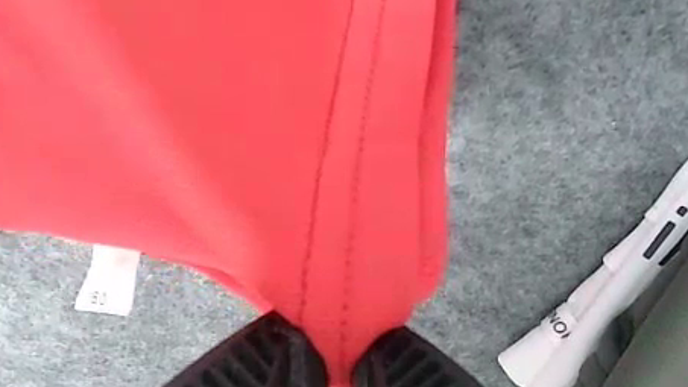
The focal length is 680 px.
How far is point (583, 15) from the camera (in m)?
0.181
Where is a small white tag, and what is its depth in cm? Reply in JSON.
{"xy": [111, 283], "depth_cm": 21.6}
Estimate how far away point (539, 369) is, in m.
0.208
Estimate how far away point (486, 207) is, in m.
0.203
